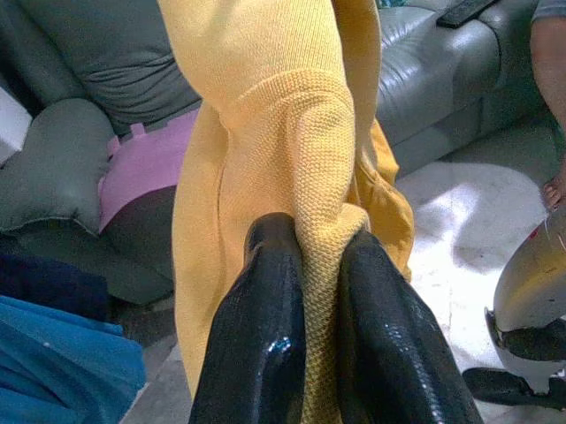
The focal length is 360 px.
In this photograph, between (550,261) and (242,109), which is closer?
(242,109)

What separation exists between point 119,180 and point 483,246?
98.9cm

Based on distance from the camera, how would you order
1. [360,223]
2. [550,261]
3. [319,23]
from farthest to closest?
[550,261]
[319,23]
[360,223]

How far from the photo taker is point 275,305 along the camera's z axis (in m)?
0.061

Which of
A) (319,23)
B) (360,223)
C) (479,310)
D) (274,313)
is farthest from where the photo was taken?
(479,310)

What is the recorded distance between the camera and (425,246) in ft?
3.367

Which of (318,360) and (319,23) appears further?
(319,23)

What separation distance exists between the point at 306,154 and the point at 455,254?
1.028 meters

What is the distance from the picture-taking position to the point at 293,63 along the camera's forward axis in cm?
10.0

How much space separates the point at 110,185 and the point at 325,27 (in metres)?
0.921

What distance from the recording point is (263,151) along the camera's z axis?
10.3 cm

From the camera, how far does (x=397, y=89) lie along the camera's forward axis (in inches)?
35.16

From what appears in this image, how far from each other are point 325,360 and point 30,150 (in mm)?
1123

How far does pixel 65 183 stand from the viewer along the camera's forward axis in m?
0.850

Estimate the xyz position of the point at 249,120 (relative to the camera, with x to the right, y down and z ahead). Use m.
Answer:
(-0.011, -0.028, 0.109)

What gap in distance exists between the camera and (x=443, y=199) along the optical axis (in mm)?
1122

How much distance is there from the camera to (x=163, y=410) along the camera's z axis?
0.938 meters

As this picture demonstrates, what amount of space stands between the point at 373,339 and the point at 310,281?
1.9 cm

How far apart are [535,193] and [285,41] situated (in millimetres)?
1192

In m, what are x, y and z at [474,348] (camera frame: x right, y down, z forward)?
(0.439, 0.320, 0.824)

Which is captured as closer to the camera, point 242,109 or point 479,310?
point 242,109

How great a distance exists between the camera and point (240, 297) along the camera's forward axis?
64 millimetres

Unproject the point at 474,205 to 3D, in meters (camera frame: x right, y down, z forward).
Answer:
(0.572, -0.017, 1.076)
